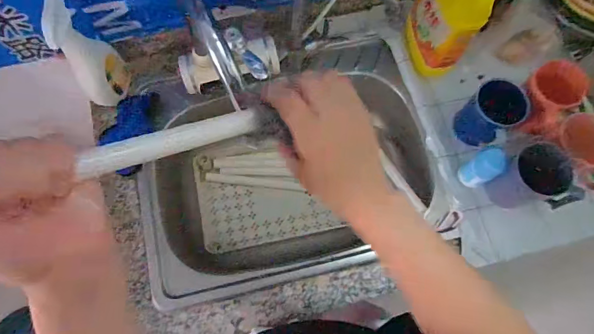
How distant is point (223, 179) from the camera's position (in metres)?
0.79

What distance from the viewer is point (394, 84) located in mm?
699

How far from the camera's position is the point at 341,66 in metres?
0.72

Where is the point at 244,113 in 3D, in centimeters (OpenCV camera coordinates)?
(-4.2, -4.3, 30.2)

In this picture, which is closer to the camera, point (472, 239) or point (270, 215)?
point (472, 239)

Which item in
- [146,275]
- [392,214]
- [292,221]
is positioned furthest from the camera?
[292,221]

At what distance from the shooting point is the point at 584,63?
0.67 meters

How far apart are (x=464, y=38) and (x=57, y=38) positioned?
1.945ft

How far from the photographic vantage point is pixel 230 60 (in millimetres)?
370

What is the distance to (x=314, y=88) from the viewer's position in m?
0.72

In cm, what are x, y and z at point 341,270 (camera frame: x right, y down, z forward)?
(7.1, 16.6, 60.3)

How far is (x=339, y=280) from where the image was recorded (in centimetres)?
60.0

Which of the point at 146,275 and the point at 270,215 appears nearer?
the point at 146,275

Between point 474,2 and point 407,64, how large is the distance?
176 millimetres

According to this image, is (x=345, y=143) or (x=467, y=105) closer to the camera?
(x=467, y=105)

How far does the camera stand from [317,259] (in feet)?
2.02

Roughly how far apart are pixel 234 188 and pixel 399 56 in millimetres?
420

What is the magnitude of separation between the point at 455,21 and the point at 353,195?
345 millimetres

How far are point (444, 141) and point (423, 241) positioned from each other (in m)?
0.18

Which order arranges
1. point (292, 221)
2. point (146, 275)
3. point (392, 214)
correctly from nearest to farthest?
point (146, 275)
point (392, 214)
point (292, 221)

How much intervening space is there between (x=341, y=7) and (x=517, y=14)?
0.32 meters

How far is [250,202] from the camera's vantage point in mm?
786

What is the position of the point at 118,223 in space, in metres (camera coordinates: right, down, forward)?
(-0.301, 0.095, 0.635)
